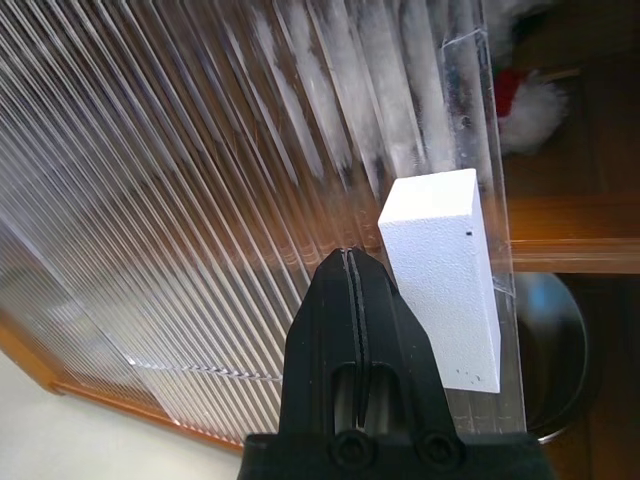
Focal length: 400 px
Input: The point at (148, 49) is how far from the camera? Roughly is fine. Tell me briefly.
Output: 6 inches or so.
Input: The white handle at (445, 269) is how far from the camera? Roughly is fine. Tell me briefly.
Output: 4 inches or so.
Input: The point at (409, 170) is how far from the camera? Roughly is fine. Tell me briefly.
Output: 5 inches or so.
Input: The point at (459, 144) is how far from the camera? Roughly is fine. Tell me briefly.
Output: 4 inches or so.
Input: The point at (219, 341) is how far from the camera? Roughly is fine. Tell me briefly.
Output: 10 inches or so.
Input: The point at (115, 133) is how far from the camera? Roughly is fine. Tell me briefly.
Output: 7 inches or so.
Input: Give me the depth of the point at (288, 140). Roughly is fine. Tell me briefly.
Output: About 5 inches from the camera.
